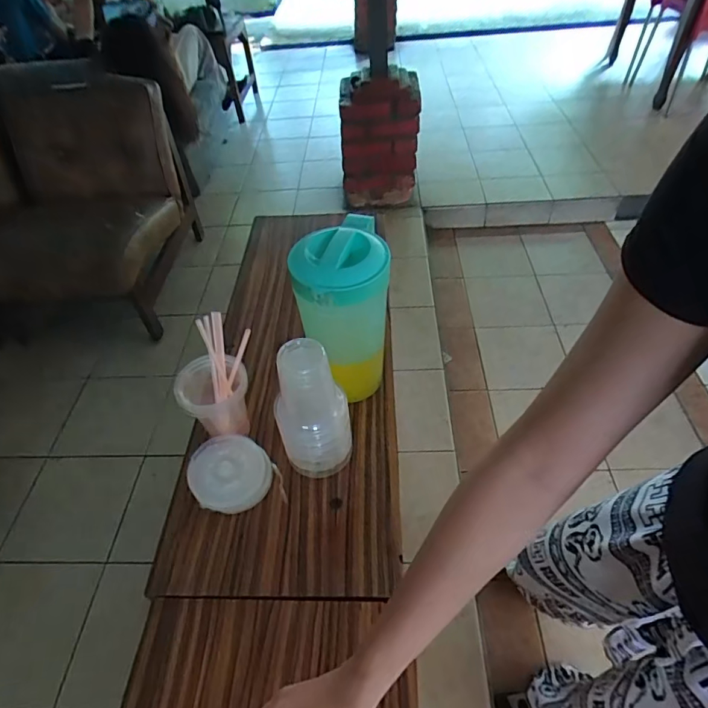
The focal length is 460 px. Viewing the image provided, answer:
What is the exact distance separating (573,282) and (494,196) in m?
0.523

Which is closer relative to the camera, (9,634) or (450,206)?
(9,634)

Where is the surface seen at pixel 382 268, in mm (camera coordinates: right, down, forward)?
(32, -98, 526)

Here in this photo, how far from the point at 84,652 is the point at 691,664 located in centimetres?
115.1

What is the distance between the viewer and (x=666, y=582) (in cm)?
42.6

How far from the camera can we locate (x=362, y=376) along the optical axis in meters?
0.653

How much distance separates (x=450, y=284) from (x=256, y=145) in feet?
4.120

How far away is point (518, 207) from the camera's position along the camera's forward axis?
208.0 cm

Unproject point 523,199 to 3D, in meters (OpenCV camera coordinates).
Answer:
(0.766, -0.695, 2.090)

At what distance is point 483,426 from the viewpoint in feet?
4.537

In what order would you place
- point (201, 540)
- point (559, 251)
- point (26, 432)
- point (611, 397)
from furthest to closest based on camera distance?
point (559, 251)
point (26, 432)
point (201, 540)
point (611, 397)

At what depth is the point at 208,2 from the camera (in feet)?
6.894

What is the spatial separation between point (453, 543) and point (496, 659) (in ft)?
2.718

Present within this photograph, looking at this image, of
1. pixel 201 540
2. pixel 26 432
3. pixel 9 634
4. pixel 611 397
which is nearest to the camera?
pixel 611 397

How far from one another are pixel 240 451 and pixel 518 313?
1.432 metres

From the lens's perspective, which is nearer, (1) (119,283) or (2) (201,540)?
(2) (201,540)

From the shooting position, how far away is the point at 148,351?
5.326ft

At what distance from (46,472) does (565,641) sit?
4.557 ft

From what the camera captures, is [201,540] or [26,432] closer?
[201,540]

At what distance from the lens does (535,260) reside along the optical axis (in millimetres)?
1950

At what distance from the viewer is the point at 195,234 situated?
1922 mm

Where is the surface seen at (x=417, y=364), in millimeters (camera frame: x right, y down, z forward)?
(221, 37, 1612)

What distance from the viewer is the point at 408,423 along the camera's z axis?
1343 mm
